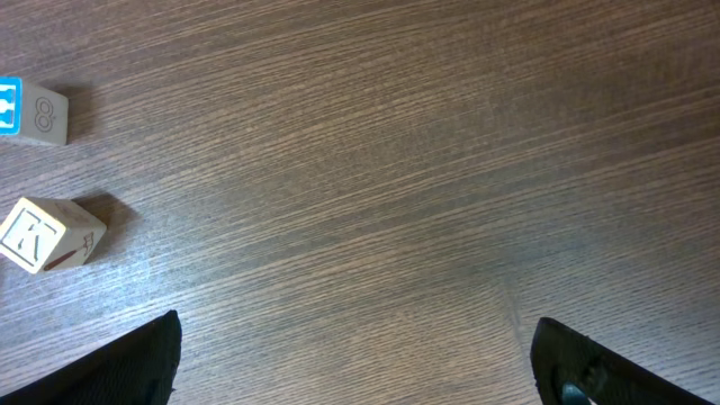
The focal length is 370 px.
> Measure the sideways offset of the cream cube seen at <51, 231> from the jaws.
Looks like 15.7 cm to the left.
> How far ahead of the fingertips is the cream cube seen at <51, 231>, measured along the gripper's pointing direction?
About 8.9 cm along the axis.
